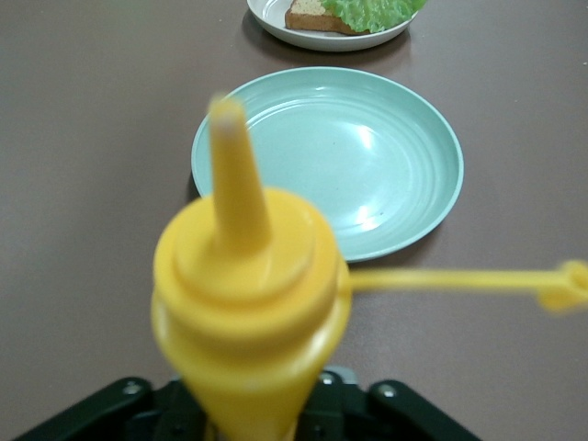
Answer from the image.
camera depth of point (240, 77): 358mm
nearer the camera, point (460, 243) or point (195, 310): Point (195, 310)
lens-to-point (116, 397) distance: 105mm
